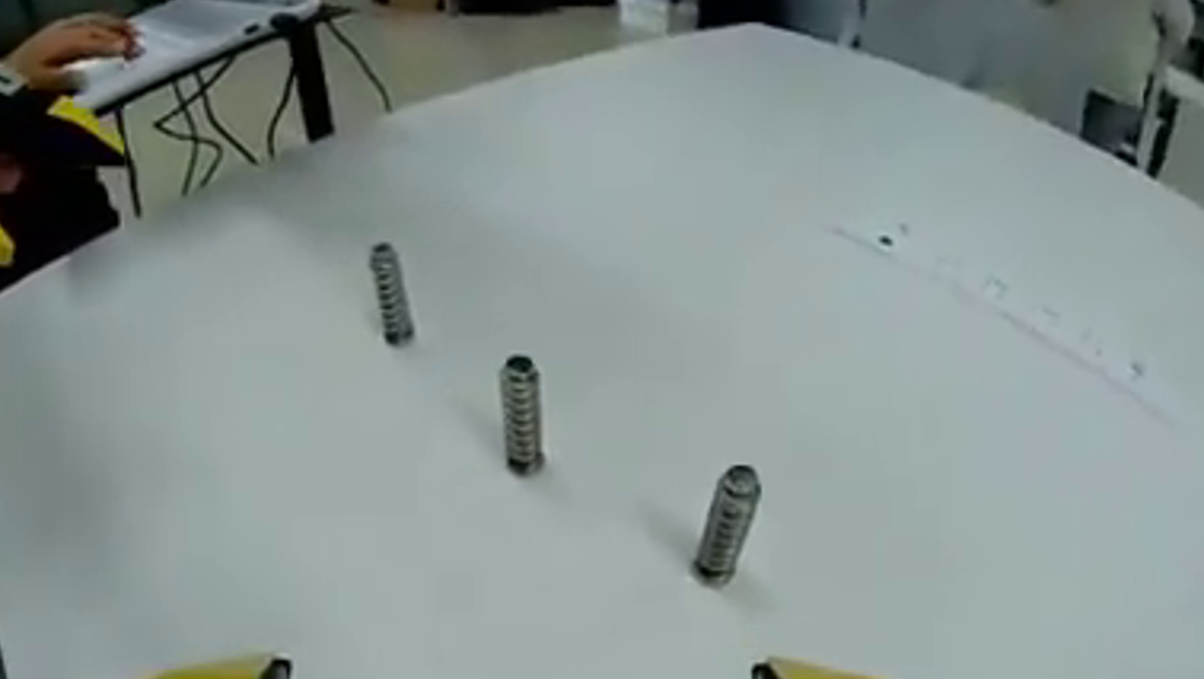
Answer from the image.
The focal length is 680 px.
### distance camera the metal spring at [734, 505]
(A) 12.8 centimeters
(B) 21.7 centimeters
(B)

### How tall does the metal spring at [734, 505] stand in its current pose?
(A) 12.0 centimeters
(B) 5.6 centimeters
(B)

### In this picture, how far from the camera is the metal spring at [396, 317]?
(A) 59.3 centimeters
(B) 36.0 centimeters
(B)

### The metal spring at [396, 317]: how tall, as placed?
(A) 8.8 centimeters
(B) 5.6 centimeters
(B)

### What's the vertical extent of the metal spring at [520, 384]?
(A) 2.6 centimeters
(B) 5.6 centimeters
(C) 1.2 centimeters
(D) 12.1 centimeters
(B)

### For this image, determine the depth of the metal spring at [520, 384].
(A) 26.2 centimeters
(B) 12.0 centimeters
(A)

